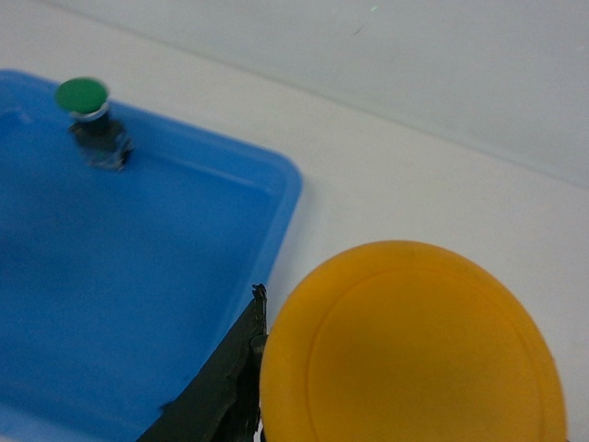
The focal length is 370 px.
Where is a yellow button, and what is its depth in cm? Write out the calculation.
Position in the image: (413, 345)
Edge pixels: (267, 341), (544, 341)
Span in the image = 544 - 267 = 277 px
Real span ~ 4.9 cm
Distance from the camera = focal length * real span / span in the image = 370 * 4.9 / 277 = 6.5 cm
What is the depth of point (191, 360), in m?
0.259
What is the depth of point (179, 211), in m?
0.323
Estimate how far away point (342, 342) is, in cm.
6.6
